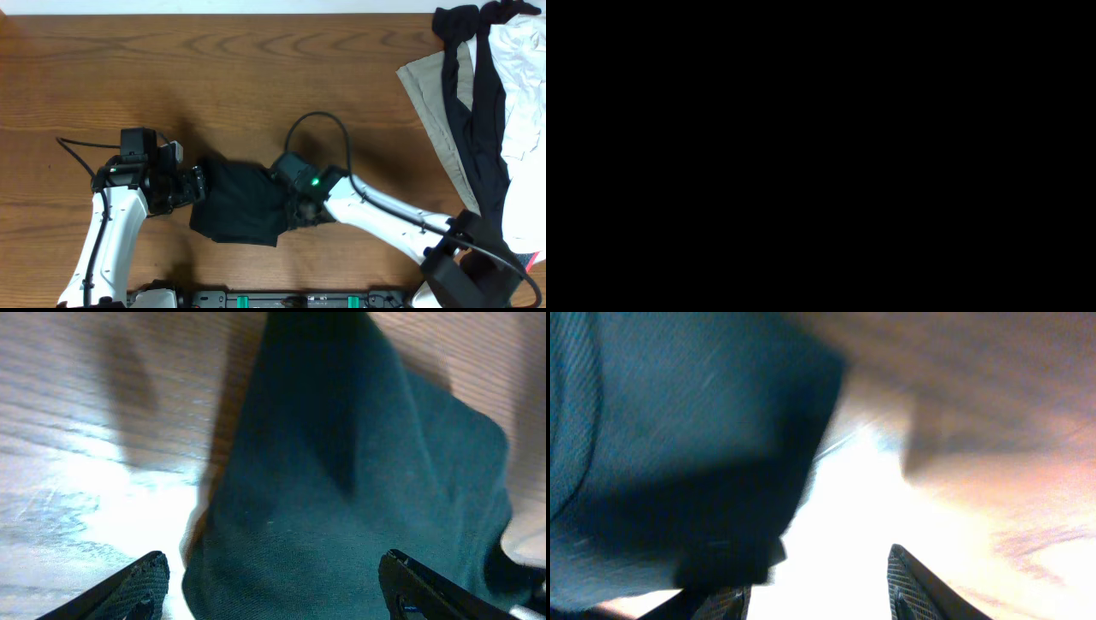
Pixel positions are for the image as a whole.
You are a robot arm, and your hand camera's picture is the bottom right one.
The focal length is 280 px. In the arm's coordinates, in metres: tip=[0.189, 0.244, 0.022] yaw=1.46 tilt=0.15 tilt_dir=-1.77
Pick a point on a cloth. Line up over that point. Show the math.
Cloth: at (677, 441)
Spot straight below the gripper: (832, 509)
Gap right in the image ≈ -0.068 m
Gap up in the image ≈ 0.032 m
Image right, in the arm's axes = (cos(yaw), sin(yaw)) = (cos(1.46), sin(1.46)) = (0.111, 0.994)
Image up, in the arm's axes = (-sin(yaw), cos(yaw)) = (-0.994, 0.111)
Move = gap right × image right + gap up × image up = -0.068 × (0.111, 0.994) + 0.032 × (-0.994, 0.111) = (-0.039, -0.064) m
New position = tip + move = (0.189, 0.244) + (-0.039, -0.064) = (0.150, 0.180) m
Distance to move = √((-0.039)² + (-0.064)²) = 0.075 m
Lined up already (within 0.02 m)? 0.075 ≥ 0.02, so no
